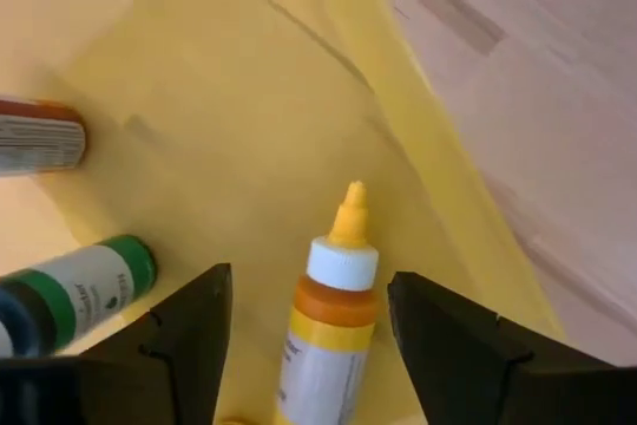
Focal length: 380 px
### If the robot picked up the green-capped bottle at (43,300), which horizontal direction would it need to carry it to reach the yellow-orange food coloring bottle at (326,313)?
Right.

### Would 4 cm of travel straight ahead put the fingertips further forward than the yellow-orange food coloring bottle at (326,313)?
Yes.

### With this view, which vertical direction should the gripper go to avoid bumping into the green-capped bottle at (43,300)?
Up.

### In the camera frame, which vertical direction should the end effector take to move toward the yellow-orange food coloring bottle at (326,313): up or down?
Down.

